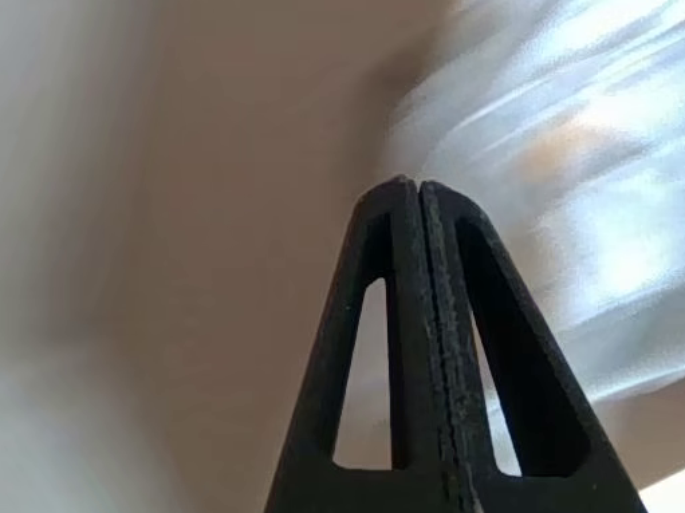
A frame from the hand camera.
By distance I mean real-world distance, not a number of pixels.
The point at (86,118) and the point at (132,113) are 1.3 cm apart.
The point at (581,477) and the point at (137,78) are 19.8 cm apart.
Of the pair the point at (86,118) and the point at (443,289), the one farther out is the point at (86,118).
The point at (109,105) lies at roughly 24.7 cm from the camera.
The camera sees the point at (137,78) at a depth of 24.7 cm.
